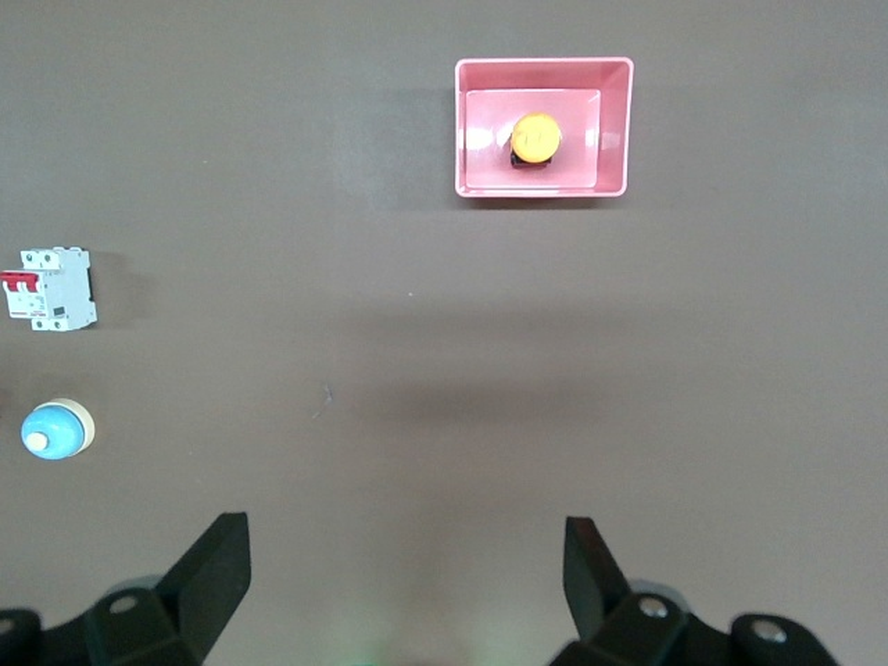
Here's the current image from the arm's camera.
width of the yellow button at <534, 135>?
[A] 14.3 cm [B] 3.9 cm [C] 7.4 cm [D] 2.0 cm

B

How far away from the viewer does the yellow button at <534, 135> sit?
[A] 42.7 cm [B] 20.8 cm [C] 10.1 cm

A

